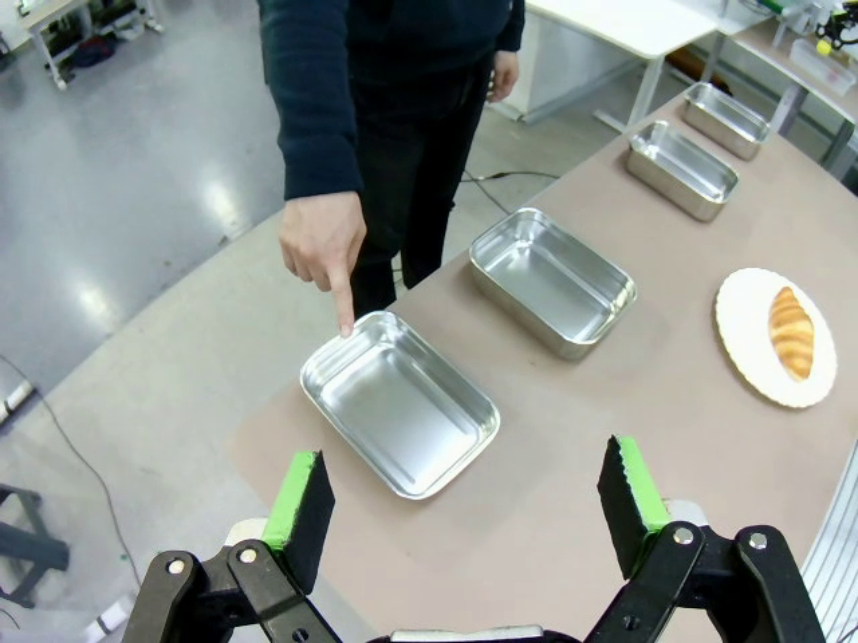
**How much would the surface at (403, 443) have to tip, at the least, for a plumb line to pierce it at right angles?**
1°

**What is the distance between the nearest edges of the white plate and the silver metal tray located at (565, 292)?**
0.136 meters

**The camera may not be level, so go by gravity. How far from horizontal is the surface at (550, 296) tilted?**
0°

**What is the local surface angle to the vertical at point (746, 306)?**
84°

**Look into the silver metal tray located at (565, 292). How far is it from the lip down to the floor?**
0.051 meters

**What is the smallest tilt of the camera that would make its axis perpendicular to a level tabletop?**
32°

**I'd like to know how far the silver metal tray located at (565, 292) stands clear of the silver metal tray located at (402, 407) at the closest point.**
0.099 meters

